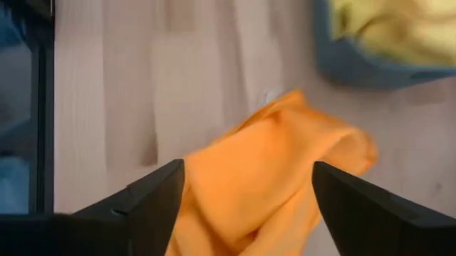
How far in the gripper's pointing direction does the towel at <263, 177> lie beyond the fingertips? about 6.2 centimeters
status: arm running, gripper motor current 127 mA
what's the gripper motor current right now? the gripper motor current is 127 mA.
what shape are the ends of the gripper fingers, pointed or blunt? blunt with rounded corners
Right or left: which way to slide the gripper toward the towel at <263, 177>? right
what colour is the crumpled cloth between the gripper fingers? bright orange
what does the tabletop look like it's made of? it looks like it's made of light wood planks.
